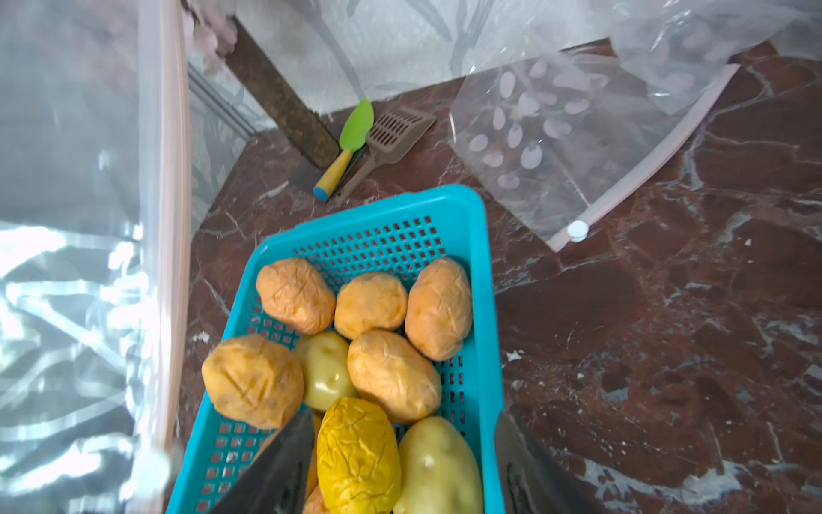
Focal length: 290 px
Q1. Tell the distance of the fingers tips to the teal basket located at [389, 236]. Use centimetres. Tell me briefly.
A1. 20.4 cm from the fingertips.

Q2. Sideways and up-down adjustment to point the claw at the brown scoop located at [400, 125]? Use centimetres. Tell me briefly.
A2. Correction is 0.5 cm left and 6.1 cm up.

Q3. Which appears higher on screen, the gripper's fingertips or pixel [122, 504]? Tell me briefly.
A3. The gripper's fingertips are higher in the picture.

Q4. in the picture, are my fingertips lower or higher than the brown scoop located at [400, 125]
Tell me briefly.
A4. In the picture, the fingertips appear lower than the brown scoop located at [400, 125].

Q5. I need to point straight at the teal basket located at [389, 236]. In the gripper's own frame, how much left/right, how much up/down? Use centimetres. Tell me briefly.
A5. It's 1.4 cm left and 2.1 cm down.

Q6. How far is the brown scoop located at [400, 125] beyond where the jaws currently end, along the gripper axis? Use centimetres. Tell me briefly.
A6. About 42.4 cm along the axis.

